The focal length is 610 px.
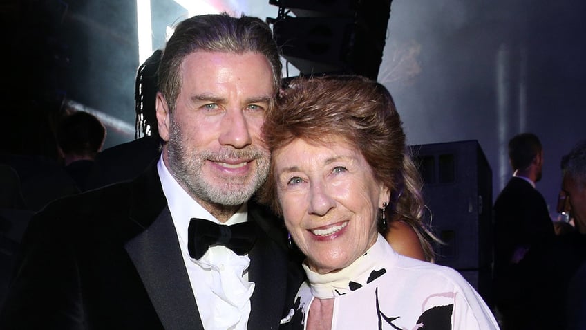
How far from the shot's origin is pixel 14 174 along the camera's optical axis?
247 cm

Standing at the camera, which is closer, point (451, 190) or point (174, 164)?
point (174, 164)

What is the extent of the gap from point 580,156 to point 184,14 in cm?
363

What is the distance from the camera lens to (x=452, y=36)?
821 centimetres

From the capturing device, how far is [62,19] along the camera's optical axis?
4551 millimetres

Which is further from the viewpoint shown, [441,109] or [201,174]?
[441,109]

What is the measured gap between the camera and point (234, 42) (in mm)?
1908

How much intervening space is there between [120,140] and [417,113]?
4374mm

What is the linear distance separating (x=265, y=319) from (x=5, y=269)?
94cm

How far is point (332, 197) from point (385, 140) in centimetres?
25

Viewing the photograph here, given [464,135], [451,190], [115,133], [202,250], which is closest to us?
[202,250]

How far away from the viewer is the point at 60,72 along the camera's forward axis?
4594mm

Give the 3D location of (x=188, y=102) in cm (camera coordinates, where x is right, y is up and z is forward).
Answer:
(-32, 19, 187)

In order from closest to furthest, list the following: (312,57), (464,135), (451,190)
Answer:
(451,190)
(312,57)
(464,135)

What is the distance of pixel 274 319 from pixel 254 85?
0.71m

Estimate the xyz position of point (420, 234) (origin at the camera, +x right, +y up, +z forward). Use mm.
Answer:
(471, -258, 2258)

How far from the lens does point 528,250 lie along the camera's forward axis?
4.00 metres

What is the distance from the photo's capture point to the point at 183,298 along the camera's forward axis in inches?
66.1

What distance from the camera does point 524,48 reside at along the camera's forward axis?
7996 mm

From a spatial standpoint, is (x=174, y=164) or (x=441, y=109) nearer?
(x=174, y=164)

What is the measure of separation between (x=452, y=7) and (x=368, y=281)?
23.7 feet

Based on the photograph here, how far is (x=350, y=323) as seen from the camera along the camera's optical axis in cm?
170

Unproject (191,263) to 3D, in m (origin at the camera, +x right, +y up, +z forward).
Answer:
(-0.31, -0.30, 1.86)
